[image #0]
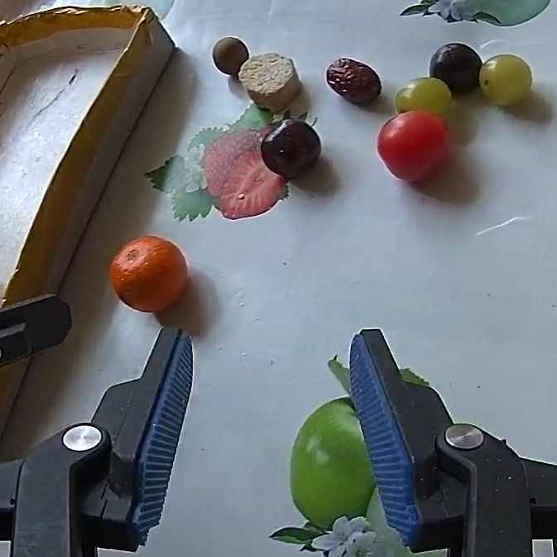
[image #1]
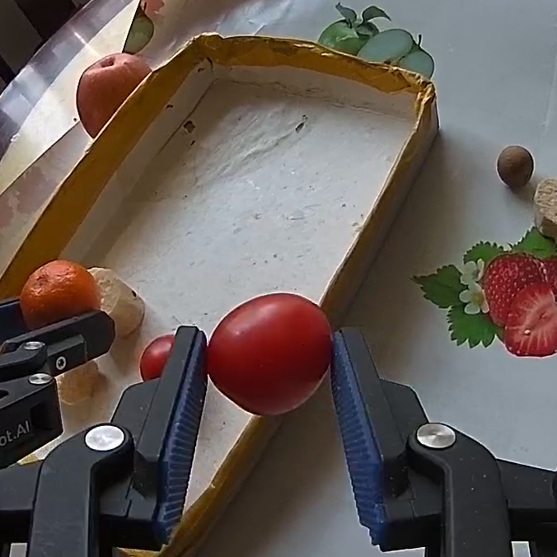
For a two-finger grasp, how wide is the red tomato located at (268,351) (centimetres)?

I'd estimate 2.9 centimeters.

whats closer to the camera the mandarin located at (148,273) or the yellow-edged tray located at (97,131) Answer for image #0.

The mandarin sits closer.

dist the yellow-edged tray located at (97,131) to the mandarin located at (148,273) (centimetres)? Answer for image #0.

Roughly 10.2 centimeters in a straight line.

